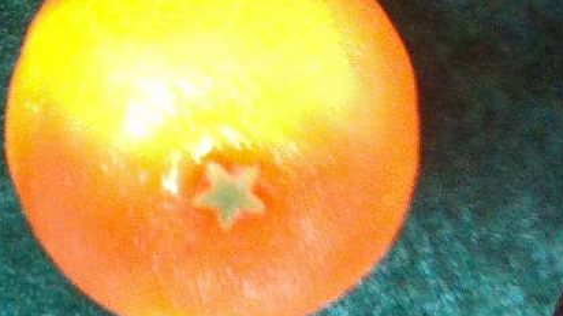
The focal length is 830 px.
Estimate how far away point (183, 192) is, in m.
0.132
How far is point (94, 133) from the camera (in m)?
0.134
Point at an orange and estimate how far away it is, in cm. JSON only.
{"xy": [211, 127], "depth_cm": 13.0}
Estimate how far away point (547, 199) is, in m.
0.198
